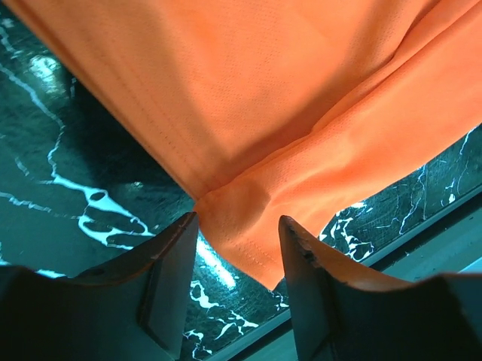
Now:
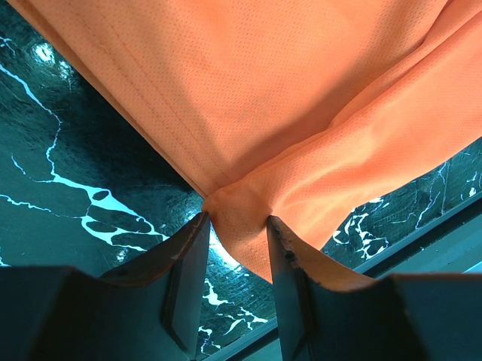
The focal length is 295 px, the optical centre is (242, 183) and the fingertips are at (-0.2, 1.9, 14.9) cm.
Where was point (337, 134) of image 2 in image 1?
[317, 139]
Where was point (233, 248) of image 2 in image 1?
[223, 248]
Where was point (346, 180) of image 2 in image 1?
[328, 183]
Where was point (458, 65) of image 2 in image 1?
[427, 79]
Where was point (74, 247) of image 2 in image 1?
[71, 247]
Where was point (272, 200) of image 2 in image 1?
[259, 201]
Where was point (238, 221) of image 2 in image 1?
[227, 222]
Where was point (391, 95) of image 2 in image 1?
[365, 104]
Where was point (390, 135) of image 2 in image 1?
[368, 142]
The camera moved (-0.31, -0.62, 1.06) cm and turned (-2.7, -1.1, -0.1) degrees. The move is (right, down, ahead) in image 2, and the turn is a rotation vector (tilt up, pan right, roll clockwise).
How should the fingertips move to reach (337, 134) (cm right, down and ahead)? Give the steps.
In image 1: (317, 139)
Lens distortion: small
With the camera's turn undone = (317, 139) rotated by (2.7, 1.1, 0.1) degrees = (324, 125)
Parallax in x = 324 − 337 = -13 px
Pixels from centre = 324 − 242 = 82 px
Depth = (focal length × move right − pixels from centre × move ahead) ÷ parallax = (295 × (-0.31) − 82 × 1.06) ÷ (-13) = (-91.45 − 86.92) ÷ (-13) = -178.37 ÷ (-13) = 13.7 cm
Right of the camera = (x − centre x) × depth ÷ focal length = (337 − 242) × 13.7 ÷ 295 = 4.4 cm
Down from the camera = (y − centre y) × depth ÷ focal length = (134 − 183) × 13.7 ÷ 295 = -2.3 cm
Offset = (right, down, depth) − fingertips = (4.4, -2.3, 13.7) − (-0.2, 1.9, 14.9) = (4.6, -4.2, -1.2) cm
Between the fingers? no
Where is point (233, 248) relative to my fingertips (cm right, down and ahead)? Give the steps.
In image 1: (223, 248)
Lens distortion: small
With the camera's turn undone = (223, 248) rotated by (2.7, 1.1, 0.1) degrees = (229, 233)
Parallax in y = 233 − 248 = -15 px
Pixels from centre = 233 − 183 = 50 px
Depth = (focal length × move down − pixels from centre × move ahead) ÷ parallax = (295 × (-0.62) − 50 × 1.06) ÷ (-15) = (-182.9 − 53) ÷ (-15) = -235.9 ÷ (-15) = 15.7 cm
Right of the camera = (x − centre x) × depth ÷ focal length = (233 − 242) × 15.7 ÷ 295 = -0.5 cm
Down from the camera = (y − centre y) × depth ÷ focal length = (248 − 183) × 15.7 ÷ 295 = 3.5 cm
Offset = (right, down, depth) − fingertips = (-0.5, 3.5, 15.7) − (-0.2, 1.9, 14.9) = (-0.3, 1.6, 0.8) cm
Between the fingers? maybe
